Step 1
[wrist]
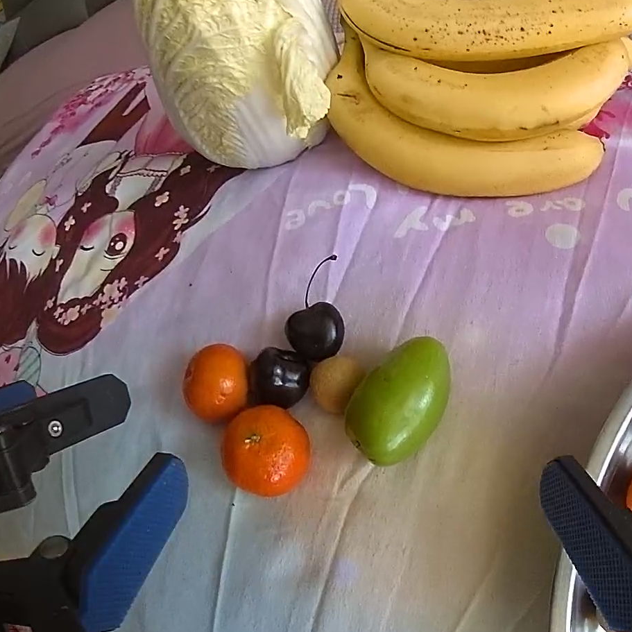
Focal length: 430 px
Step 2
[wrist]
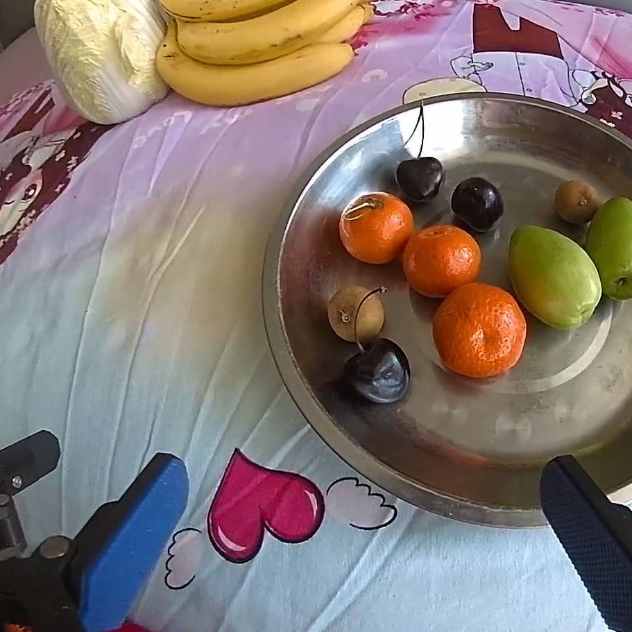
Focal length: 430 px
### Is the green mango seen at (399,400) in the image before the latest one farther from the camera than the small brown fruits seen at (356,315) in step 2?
no

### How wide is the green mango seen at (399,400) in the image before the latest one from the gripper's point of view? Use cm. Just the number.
3.6

